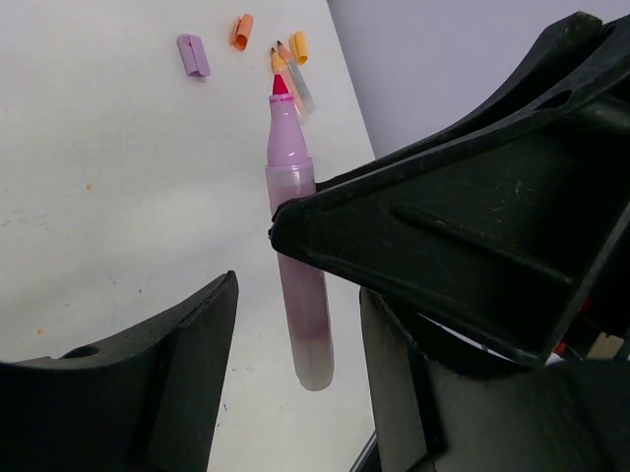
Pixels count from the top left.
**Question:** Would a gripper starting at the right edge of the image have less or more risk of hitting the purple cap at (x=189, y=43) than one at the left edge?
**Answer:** Less

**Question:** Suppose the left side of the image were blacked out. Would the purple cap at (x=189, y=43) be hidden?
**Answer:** Yes

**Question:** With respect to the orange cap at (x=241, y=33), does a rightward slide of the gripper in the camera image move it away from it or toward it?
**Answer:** Away from it

